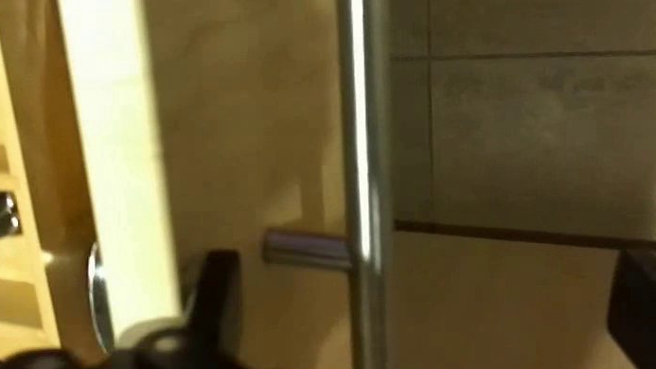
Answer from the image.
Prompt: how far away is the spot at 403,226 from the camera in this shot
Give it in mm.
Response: 1022 mm

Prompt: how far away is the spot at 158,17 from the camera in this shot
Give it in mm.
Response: 131 mm

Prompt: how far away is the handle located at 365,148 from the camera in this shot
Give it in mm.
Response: 161 mm

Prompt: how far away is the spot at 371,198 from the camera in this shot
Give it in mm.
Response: 165 mm

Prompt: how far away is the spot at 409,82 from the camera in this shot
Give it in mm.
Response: 955 mm

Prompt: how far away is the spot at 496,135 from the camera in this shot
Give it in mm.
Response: 935 mm

